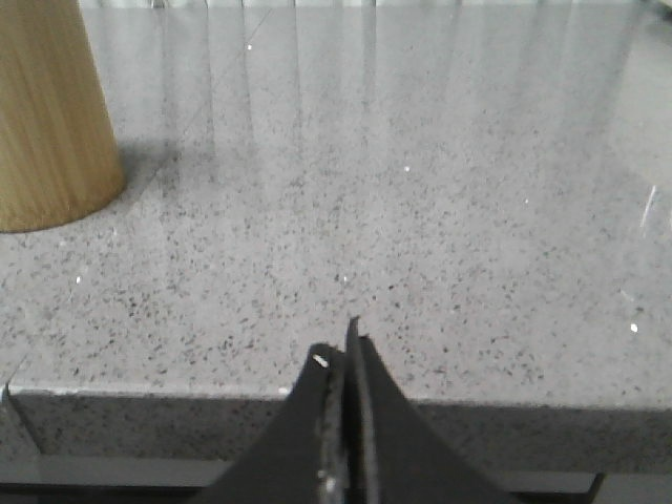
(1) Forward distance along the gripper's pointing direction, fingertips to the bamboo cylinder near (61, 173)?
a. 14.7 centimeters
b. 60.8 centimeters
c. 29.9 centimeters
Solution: a
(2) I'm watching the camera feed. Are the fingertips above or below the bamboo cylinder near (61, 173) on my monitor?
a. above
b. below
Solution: b
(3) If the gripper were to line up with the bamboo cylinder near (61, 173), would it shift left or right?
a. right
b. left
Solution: b
